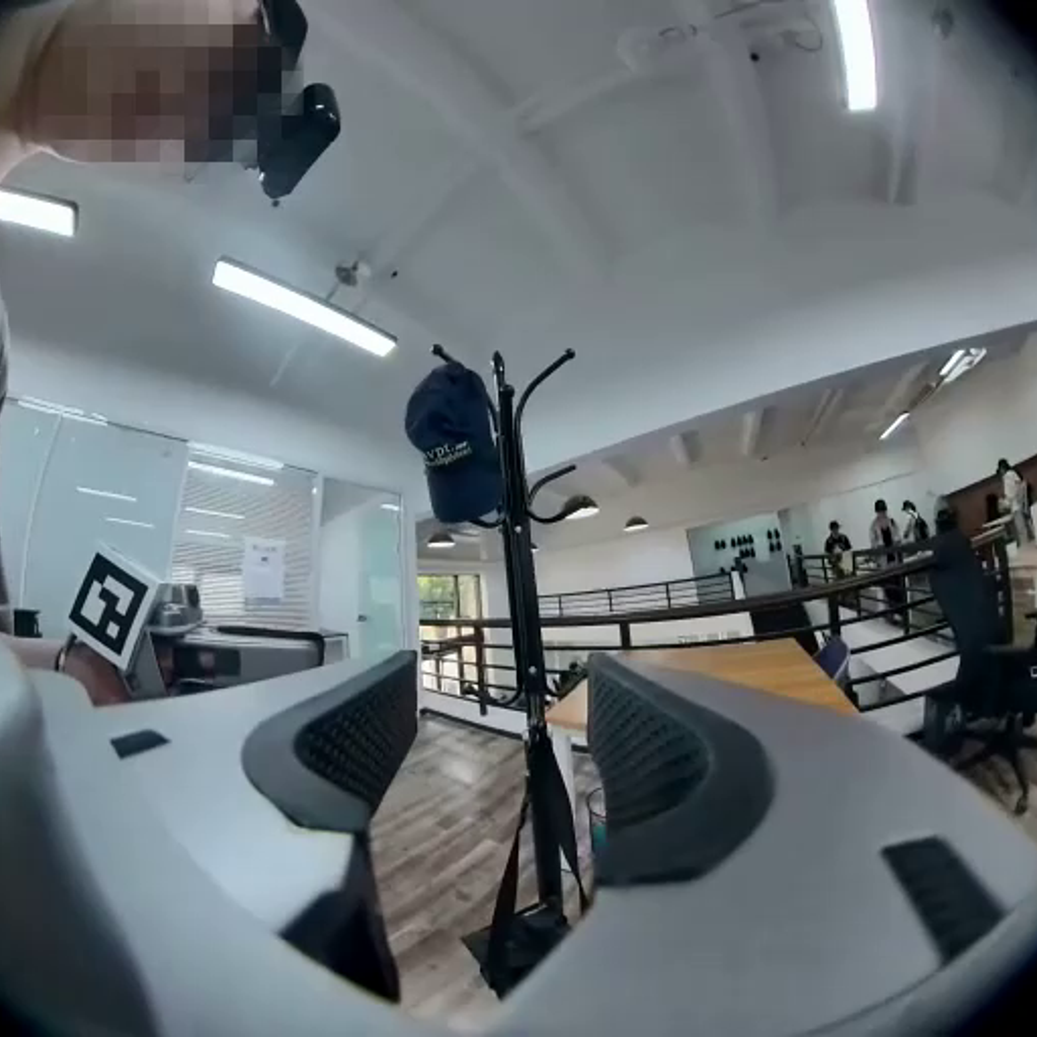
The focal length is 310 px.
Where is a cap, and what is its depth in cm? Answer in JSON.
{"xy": [448, 426], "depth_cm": 44.7}
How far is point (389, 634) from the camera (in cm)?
299.5
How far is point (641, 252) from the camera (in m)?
1.94
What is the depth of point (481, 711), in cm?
251.6
